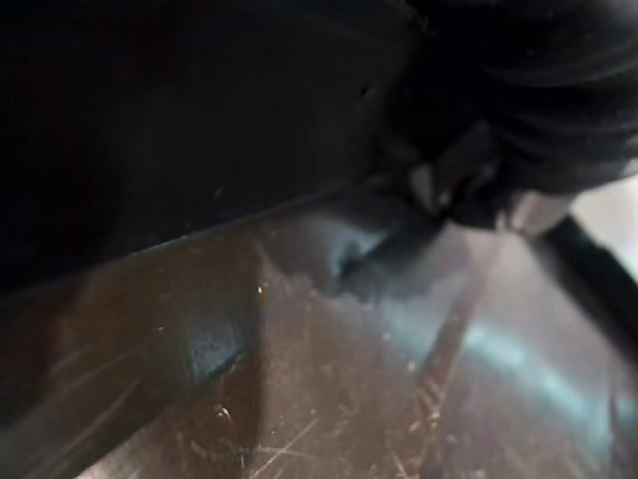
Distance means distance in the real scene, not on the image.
est. distance the spot at 600,81 to the spot at 305,81: 5.3 cm
est. distance the spot at 243,214 to the spot at 578,30: 6.9 cm
est. distance the spot at 345,166 to the spot at 110,303: 6.3 cm
viewer distance to the spot at 243,214: 7.1 cm
measured depth of the spot at 305,81: 6.1 cm
the spot at 53,232 distance from viewpoint: 4.7 cm
